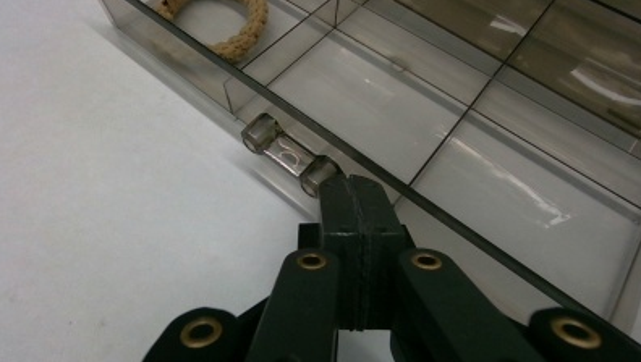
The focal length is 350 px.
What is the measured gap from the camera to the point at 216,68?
10.8cm

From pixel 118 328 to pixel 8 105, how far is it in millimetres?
102

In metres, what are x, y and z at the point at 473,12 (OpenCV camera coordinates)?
(0.076, -0.084, 0.175)

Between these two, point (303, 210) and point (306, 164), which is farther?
point (303, 210)

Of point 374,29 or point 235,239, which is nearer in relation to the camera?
point 235,239

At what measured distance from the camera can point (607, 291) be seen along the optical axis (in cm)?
11.4

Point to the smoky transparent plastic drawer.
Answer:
(494, 141)

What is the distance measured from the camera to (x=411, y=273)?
0.209 feet

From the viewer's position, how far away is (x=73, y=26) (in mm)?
157

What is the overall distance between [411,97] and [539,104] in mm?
55

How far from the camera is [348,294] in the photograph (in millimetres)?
73

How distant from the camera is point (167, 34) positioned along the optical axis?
4.85 inches

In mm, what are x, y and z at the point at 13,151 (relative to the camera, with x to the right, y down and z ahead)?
(-112, -11, 126)

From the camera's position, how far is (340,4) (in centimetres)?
17.4

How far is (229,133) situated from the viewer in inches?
5.30

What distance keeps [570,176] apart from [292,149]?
0.358ft

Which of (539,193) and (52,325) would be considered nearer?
(52,325)

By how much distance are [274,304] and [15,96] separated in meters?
0.150
